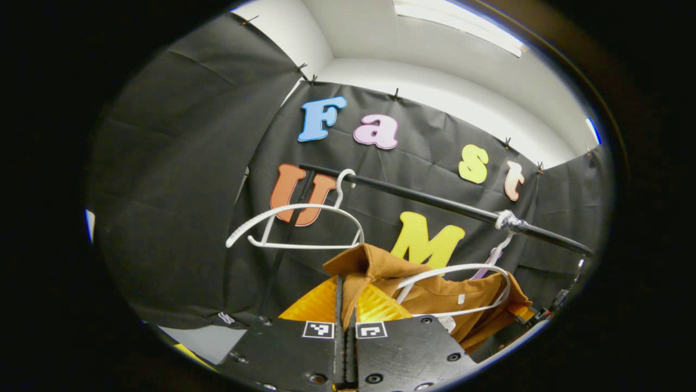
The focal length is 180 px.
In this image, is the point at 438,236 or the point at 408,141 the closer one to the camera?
the point at 438,236

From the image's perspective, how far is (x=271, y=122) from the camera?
786 millimetres

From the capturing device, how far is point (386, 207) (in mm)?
689

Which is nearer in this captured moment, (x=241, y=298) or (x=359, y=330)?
(x=359, y=330)

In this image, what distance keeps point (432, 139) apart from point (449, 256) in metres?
0.619

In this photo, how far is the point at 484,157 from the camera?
660mm

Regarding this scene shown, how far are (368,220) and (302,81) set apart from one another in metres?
1.025

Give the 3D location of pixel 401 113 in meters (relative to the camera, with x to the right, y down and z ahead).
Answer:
(0.283, -0.508, 0.772)

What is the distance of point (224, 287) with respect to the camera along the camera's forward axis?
717mm

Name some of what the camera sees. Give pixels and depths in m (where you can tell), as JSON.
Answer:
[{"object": "brown shirt", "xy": [440, 296]}, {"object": "empty white hanger", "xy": [296, 220]}, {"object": "black rod", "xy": [435, 204], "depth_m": 0.223}]

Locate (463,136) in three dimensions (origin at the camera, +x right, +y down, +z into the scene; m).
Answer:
(0.599, -0.371, 0.698)

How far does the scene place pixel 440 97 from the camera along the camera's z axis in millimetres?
829

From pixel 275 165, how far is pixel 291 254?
1.586ft

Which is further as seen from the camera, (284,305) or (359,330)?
(284,305)

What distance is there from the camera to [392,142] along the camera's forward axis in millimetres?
746

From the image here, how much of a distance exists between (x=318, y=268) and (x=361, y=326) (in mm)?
687

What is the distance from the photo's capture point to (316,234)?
712 millimetres

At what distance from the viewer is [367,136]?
2.511ft
